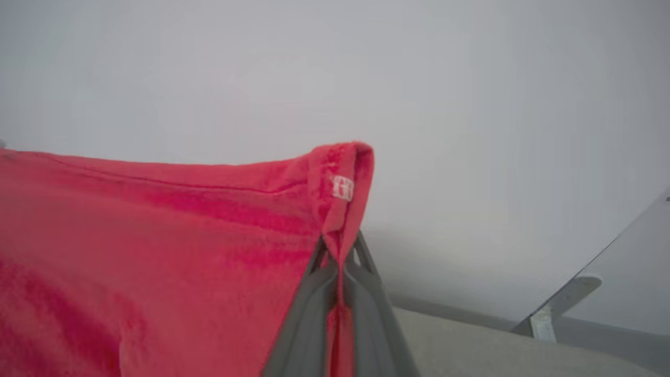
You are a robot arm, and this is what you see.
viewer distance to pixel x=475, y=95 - 23cm.
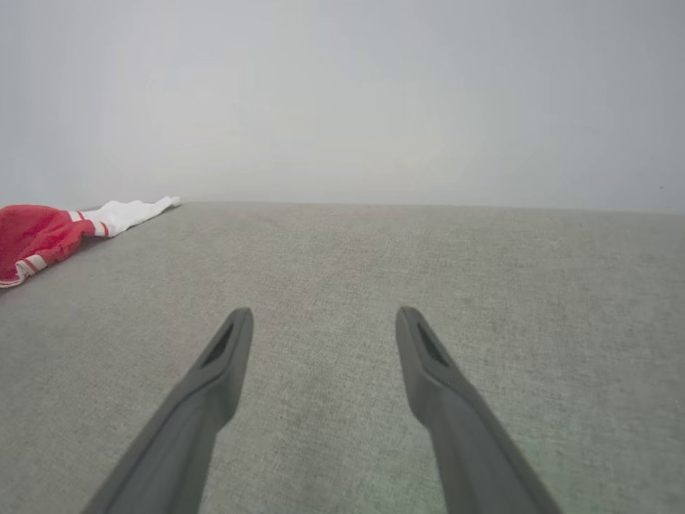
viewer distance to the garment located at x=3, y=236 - 31cm.
